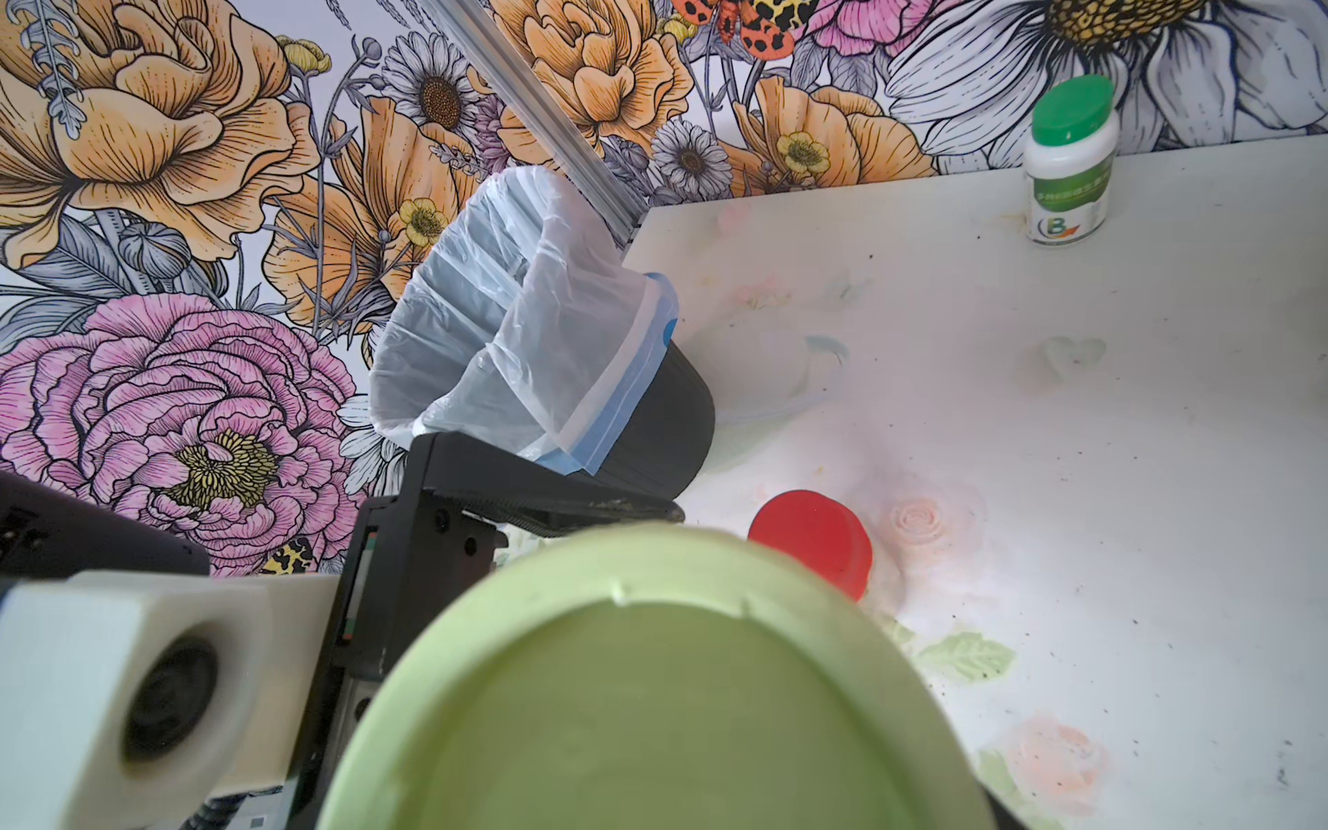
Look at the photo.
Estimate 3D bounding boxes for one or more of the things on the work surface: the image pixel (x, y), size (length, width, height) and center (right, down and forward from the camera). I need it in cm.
- white pill bottle: [1070, 147]; [4.8, 4.2, 10.4]; [29.6, -16.2, 35.7] cm

